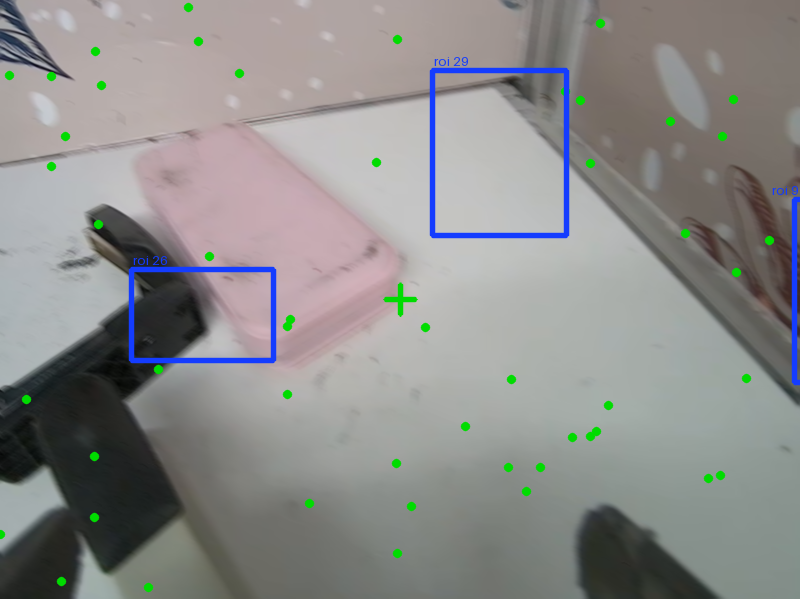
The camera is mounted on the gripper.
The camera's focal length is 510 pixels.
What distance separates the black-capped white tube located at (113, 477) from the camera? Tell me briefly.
15.4 cm or so.
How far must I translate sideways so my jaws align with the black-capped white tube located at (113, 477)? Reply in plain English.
For the black-capped white tube located at (113, 477): 6.5 cm to the left.
